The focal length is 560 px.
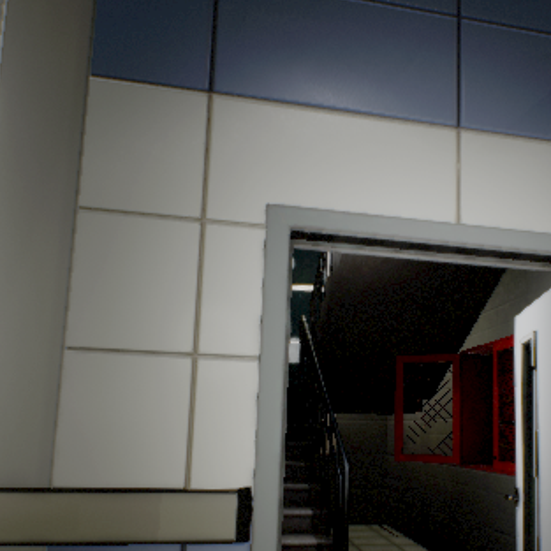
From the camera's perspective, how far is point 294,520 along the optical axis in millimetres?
4315

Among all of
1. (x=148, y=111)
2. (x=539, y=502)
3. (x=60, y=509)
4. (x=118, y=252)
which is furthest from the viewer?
(x=539, y=502)

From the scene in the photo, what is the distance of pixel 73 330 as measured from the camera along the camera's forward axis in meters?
2.03

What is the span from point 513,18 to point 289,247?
143 centimetres

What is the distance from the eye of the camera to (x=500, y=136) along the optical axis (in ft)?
7.81

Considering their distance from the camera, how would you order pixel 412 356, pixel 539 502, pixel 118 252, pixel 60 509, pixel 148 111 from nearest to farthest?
pixel 60 509 → pixel 118 252 → pixel 148 111 → pixel 539 502 → pixel 412 356

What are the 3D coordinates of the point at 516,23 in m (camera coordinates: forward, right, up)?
(2.53, 1.07, 1.08)

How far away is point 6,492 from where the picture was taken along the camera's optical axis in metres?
1.82

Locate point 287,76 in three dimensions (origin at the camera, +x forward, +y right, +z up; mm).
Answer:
(2355, 66, 757)

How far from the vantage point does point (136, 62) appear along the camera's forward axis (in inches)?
90.9

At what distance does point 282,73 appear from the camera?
236 centimetres

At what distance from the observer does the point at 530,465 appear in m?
2.94

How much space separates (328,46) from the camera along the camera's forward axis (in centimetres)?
241

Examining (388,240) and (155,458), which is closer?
(155,458)

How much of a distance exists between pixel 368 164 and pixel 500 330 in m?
3.18

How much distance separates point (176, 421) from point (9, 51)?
1.42 meters

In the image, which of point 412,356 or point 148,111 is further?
point 412,356

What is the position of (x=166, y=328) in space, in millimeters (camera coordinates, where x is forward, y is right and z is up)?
(2053, -376, -201)

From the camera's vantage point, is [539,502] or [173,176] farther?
[539,502]

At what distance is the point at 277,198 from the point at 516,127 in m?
1.08

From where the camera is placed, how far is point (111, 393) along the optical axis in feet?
6.49

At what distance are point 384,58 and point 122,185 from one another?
3.83 ft

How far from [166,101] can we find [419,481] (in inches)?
224
